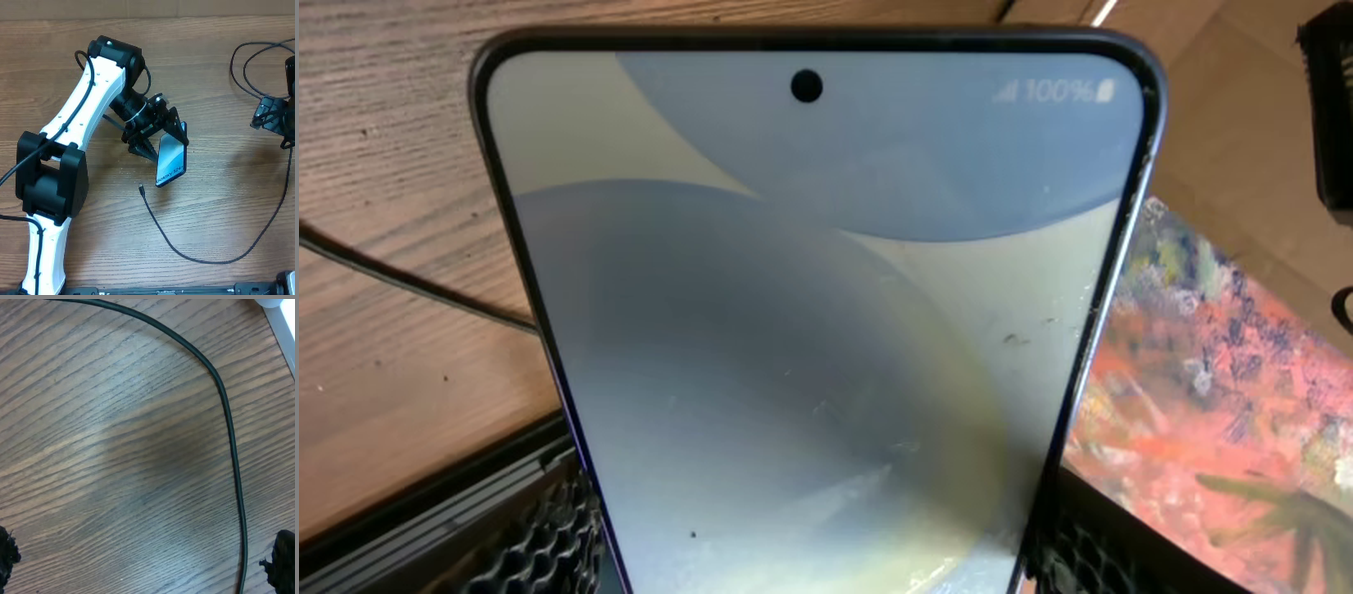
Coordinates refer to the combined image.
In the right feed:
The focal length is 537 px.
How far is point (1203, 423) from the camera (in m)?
0.880
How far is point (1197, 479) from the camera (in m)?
0.935
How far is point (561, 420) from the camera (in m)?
0.350
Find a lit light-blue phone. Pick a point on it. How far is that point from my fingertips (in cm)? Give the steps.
Where the fingertips would meet: at (822, 488), depth ~ 9.5 cm
Lit light-blue phone: at (809, 313), depth ~ 7.4 cm
Forward = object depth - fingertip depth = 7.4 - 9.5 = -2.1 cm
Right of the fingertips ~ -0.1 cm
Down from the fingertips ~ -3.1 cm
Distance = sqrt(forward**2 + right**2 + down**2) = sqrt((-2.1)**2 + (-0.1)**2 + (-3.1)**2) = 3.7 cm
